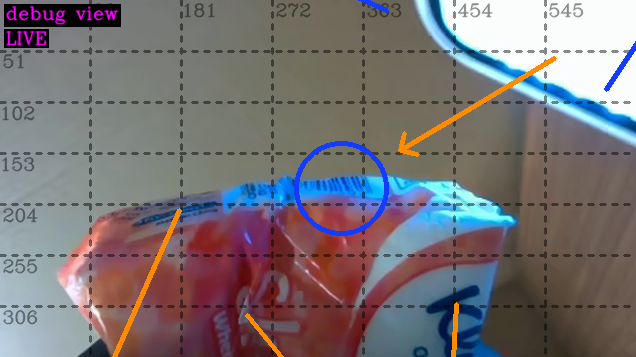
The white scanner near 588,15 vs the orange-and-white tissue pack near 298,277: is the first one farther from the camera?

Yes

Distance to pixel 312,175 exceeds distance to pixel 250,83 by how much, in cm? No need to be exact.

9 centimeters

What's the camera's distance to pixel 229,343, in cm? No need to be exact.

7 centimeters

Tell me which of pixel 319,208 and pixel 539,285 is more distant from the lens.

Pixel 539,285

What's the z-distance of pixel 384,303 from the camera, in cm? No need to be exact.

7 centimeters

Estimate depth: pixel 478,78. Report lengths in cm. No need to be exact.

31 centimeters

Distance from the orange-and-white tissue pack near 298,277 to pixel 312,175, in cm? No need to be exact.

25 centimeters

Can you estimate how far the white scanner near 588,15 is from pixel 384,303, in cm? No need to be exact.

8 centimeters

